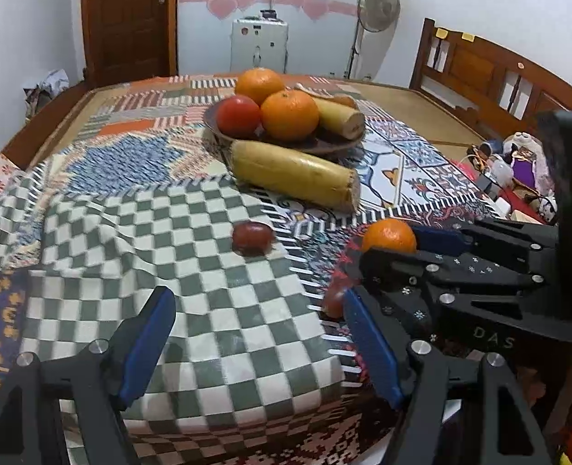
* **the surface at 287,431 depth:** 5.6 in
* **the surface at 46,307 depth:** 5.0 in
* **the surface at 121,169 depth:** 9.7 in
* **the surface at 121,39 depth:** 70.4 in
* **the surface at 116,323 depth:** 5.3 in
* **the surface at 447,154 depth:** 33.4 in
